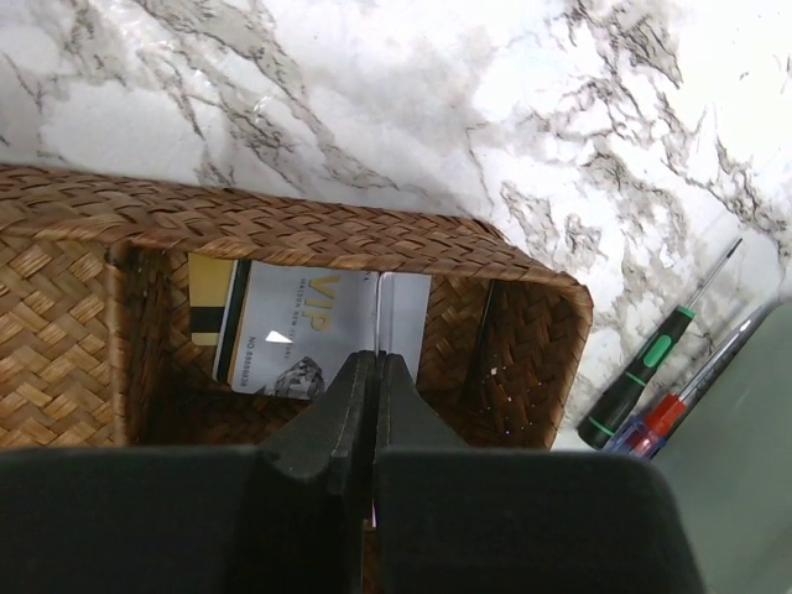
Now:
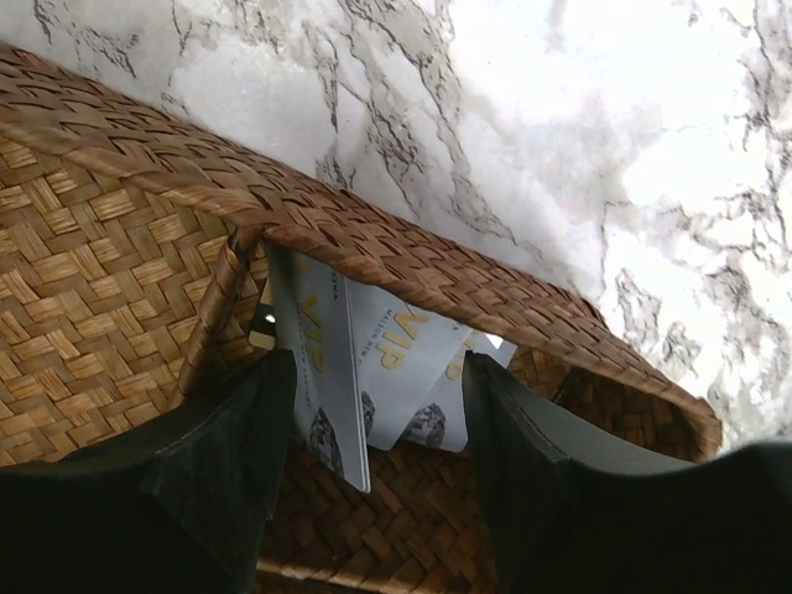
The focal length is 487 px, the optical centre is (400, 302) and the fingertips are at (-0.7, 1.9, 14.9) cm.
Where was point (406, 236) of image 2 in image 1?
[286, 211]
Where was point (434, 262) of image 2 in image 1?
[309, 226]
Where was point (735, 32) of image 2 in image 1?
out of view
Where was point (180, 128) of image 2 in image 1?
[57, 177]
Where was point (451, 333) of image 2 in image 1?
[364, 284]
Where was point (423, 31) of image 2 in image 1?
[246, 27]
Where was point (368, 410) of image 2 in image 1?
[315, 371]
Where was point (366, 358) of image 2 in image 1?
[297, 326]
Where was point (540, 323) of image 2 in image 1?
[406, 249]
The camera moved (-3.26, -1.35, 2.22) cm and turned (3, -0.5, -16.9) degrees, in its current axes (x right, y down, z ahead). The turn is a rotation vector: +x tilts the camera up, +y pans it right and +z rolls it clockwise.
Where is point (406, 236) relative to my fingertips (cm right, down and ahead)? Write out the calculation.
In image 1: (286, 211)
Lens distortion: small
With the camera's turn undone = (286, 211) rotated by (-3, 0.5, 16.9) degrees = (319, 209)
Disparity in x = 319 − 406 = -87 px
Pixels from centre = 319 − 400 = -81 px
Depth = (focal length × move right − pixels from centre × move ahead) ÷ disparity = (487 × (-3.26) − (-81) × 2.22) ÷ (-87) = (-1587.62 − (-179.82)) ÷ (-87) = -1407.8 ÷ (-87) = 16.2 cm
Right of the camera = (x − centre x) × depth ÷ focal length = (406 − 400) × 16.2 ÷ 487 = 0.2 cm
Down from the camera = (y − centre y) × depth ÷ focal length = (236 − 302) × 16.2 ÷ 487 = -2.2 cm
Offset = (right, down, depth) − fingertips = (0.2, -2.2, 16.2) − (-0.7, 1.9, 14.9) = (0.9, -4.1, 1.3) cm
Would the fingertips close on that exact spot? no
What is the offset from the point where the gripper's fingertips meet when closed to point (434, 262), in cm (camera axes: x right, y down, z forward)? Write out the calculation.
In image 1: (309, 226)
Lens distortion: small
With the camera's turn undone = (309, 226) rotated by (-3, 0.5, 16.9) degrees = (336, 229)
Disparity in x = 336 − 434 = -98 px
Pixels from centre = 336 − 400 = -64 px
Depth = (focal length × move right − pixels from centre × move ahead) ÷ disparity = (487 × (-3.26) − (-64) × 2.22) ÷ (-98) = (-1587.62 − (-142.08)) ÷ (-98) = -1445.54 ÷ (-98) = 14.8 cm
Right of the camera = (x − centre x) × depth ÷ focal length = (434 − 400) × 14.8 ÷ 487 = 1.0 cm
Down from the camera = (y − centre y) × depth ÷ focal length = (262 − 302) × 14.8 ÷ 487 = -1.2 cm
Offset = (right, down, depth) − fingertips = (1.0, -1.2, 14.8) − (-0.7, 1.9, 14.9) = (1.7, -3.1, -0.1) cm
Would the fingertips close on that exact spot? no
